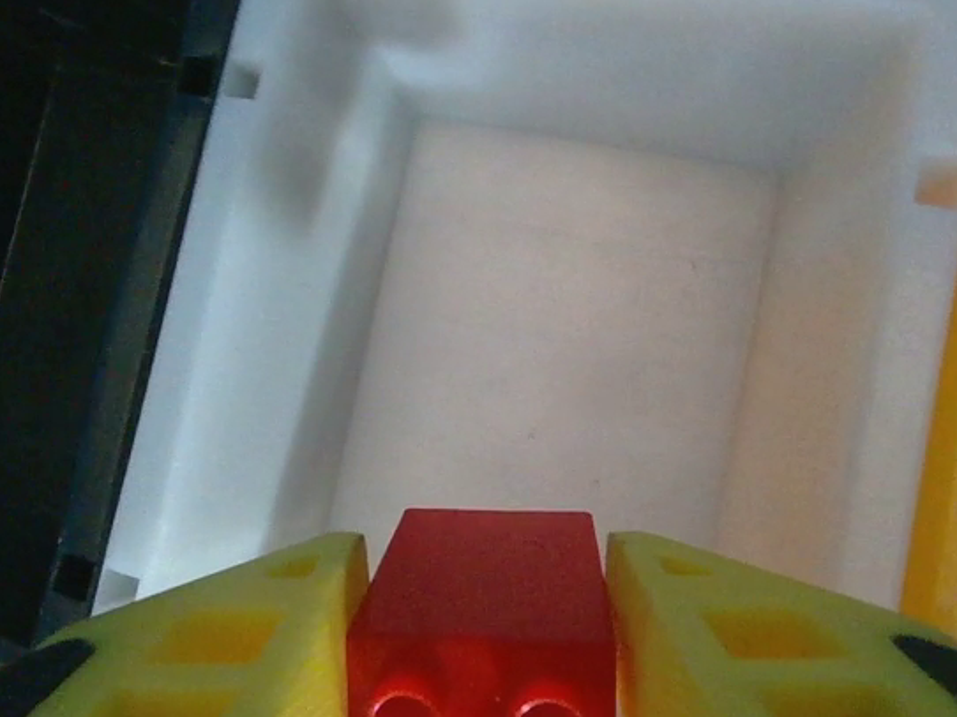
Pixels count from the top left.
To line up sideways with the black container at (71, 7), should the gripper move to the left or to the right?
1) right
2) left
2)
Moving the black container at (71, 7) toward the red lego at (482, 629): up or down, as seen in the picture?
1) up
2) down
2)
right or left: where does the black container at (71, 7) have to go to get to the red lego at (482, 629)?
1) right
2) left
1)
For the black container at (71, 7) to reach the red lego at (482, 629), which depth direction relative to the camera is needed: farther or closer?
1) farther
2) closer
2)
